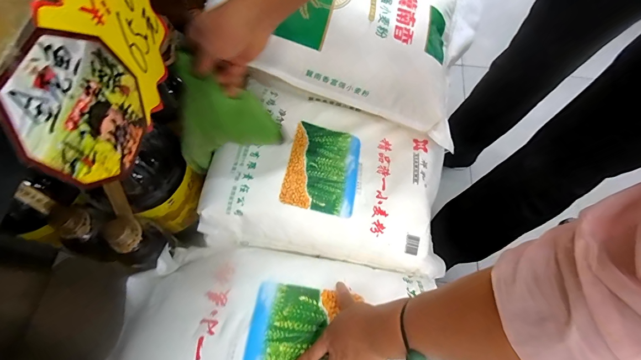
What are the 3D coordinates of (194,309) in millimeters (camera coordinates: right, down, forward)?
(-179, 184, 462)

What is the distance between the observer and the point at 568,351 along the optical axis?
20.6 cm

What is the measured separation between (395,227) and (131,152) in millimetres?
399

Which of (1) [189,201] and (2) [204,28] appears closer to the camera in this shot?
(2) [204,28]

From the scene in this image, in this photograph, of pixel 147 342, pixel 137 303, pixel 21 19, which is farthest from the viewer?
pixel 137 303

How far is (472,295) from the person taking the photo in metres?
0.279

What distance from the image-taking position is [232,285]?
48.0cm

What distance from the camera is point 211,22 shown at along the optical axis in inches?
13.55

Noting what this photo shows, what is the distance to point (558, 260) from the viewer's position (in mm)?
226

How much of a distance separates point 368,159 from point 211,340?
0.368 meters

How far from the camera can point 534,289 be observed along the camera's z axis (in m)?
0.225

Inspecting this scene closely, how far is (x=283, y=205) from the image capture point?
1.629 feet

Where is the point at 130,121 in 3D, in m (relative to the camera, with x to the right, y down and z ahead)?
(-0.146, -0.045, 0.249)

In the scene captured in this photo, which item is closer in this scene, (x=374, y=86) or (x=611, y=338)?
(x=611, y=338)

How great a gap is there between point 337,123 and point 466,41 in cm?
29.3

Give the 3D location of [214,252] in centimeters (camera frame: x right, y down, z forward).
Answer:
(-17.2, 11.8, 52.9)

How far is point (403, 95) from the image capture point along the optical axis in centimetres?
52.0

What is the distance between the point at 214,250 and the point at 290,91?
1.001 feet

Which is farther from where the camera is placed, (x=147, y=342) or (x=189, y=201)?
(x=189, y=201)

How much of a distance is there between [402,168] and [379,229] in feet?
0.408

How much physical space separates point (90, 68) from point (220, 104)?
18.3cm

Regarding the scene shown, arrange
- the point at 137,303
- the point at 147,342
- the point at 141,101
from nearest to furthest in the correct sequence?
the point at 141,101
the point at 147,342
the point at 137,303

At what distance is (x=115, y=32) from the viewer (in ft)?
0.779
